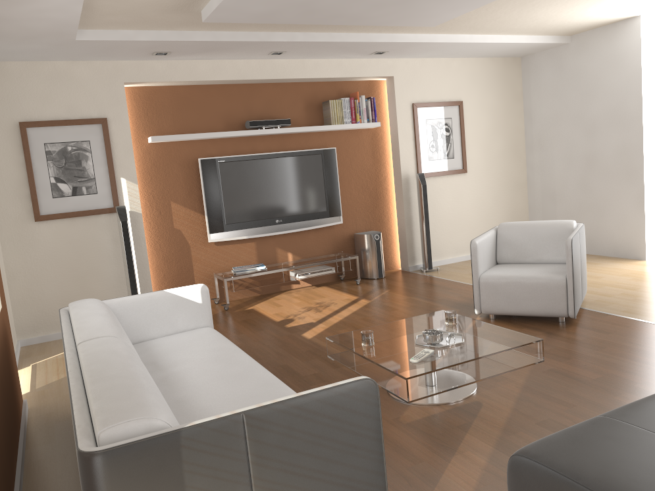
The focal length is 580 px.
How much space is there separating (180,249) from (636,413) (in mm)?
4824

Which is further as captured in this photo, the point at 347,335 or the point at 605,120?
the point at 605,120

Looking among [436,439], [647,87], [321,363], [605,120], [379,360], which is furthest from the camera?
[605,120]

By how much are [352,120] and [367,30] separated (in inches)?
49.9

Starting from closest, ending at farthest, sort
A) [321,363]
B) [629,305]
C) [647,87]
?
[321,363]
[629,305]
[647,87]

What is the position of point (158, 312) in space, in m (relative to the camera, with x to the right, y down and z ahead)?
(-1.07, 0.43, 3.73)

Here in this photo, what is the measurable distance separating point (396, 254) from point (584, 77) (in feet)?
9.85

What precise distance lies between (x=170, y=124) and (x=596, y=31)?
4.79 m

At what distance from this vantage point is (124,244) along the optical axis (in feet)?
17.7

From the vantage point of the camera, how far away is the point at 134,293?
18.0 feet

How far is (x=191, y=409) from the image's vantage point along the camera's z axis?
2.51 metres

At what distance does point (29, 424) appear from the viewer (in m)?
3.48

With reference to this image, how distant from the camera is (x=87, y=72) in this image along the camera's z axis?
5364 millimetres

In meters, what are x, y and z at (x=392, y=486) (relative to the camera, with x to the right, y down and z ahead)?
(0.27, 1.01, 2.44)

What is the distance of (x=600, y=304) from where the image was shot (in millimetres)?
4852

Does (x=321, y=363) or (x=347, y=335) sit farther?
(x=321, y=363)

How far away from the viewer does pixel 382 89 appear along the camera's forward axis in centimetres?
700

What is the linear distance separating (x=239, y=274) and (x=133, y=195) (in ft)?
4.24

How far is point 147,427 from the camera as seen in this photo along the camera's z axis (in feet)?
5.43

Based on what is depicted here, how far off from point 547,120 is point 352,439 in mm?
6468

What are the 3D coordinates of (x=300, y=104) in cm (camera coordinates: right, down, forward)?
(-30, -159, 656)

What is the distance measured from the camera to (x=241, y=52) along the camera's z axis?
566cm

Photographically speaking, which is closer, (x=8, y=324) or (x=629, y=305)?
(x=8, y=324)
